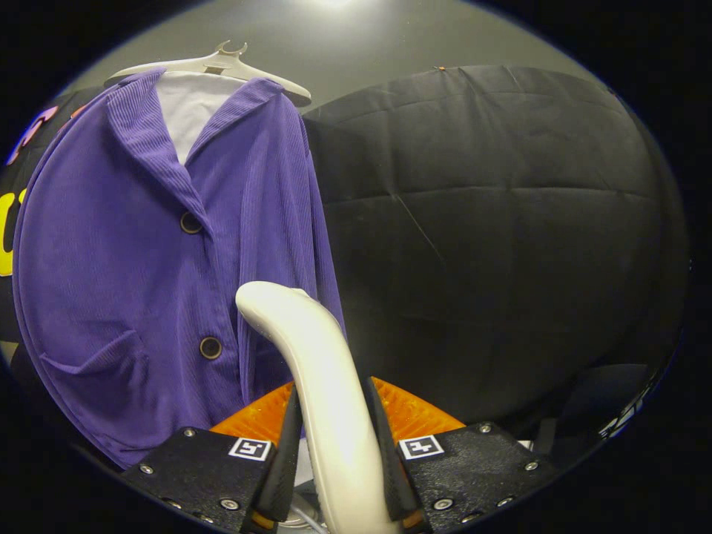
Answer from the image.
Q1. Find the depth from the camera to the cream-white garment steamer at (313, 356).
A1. 11.6 cm

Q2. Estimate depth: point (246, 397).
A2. 16.4 cm

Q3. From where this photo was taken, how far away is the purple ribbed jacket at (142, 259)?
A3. 13.3 cm

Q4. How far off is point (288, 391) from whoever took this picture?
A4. 11.6 cm

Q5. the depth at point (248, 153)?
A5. 21.2 cm

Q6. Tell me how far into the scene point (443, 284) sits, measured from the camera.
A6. 58.1 cm

